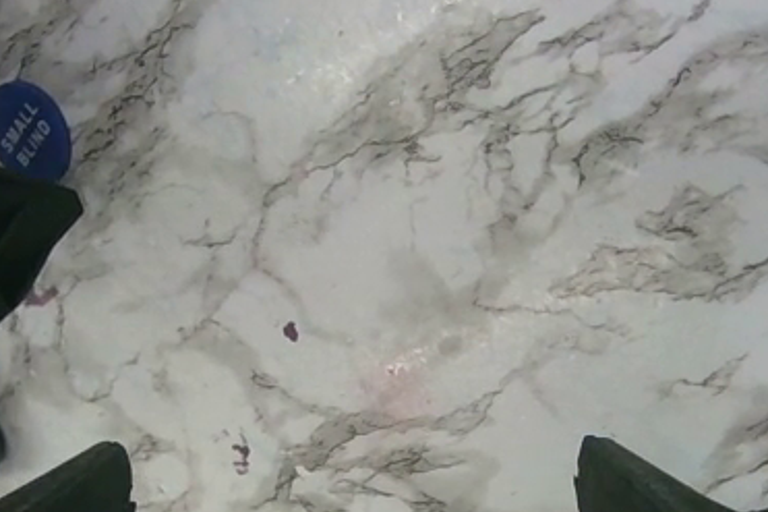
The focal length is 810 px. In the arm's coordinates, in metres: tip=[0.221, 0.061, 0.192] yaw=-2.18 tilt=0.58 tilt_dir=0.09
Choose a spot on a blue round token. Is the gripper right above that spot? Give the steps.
Blue round token: pixel (27, 131)
Spot straight below the gripper: (558, 208)
Gap right in the picture ≈ -0.243 m
Gap up in the picture ≈ 0.017 m
Picture right, in the arm's axes = (cos(yaw), sin(yaw)) = (cos(-2.18), sin(-2.18)) = (-0.572, -0.820)
Picture up, in the arm's axes = (-sin(yaw), cos(yaw)) = (0.820, -0.572)
Move = gap right × picture right + gap up × picture up = -0.243 × (-0.572, -0.820) + 0.017 × (0.820, -0.572) = (0.153, 0.190) m
Goal = tip + move = (0.221, 0.061) + (0.153, 0.190) = (0.374, 0.251) m
Length of the move = √(0.153² + 0.190²) = 0.244 m
Lined up (within 0.02 m)? 0.244 ≥ 0.02, so no
